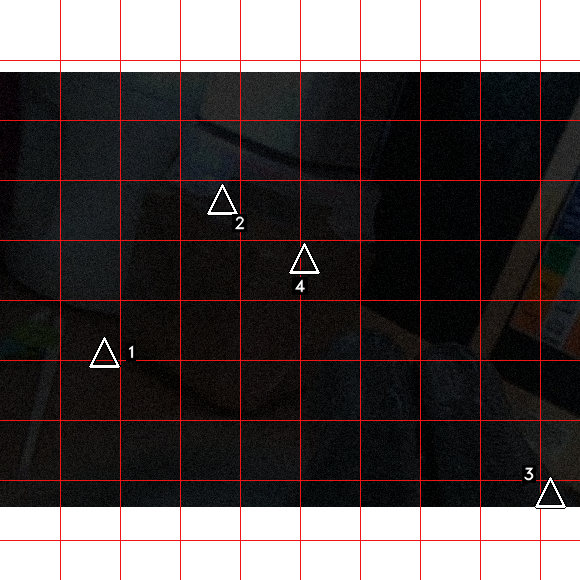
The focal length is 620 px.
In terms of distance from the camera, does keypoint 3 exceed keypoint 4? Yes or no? No
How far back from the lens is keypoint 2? ~32.3cm
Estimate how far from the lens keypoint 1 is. ~37.3cm
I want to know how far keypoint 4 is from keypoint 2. ~5.1cm
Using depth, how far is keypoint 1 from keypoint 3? ~34.1cm
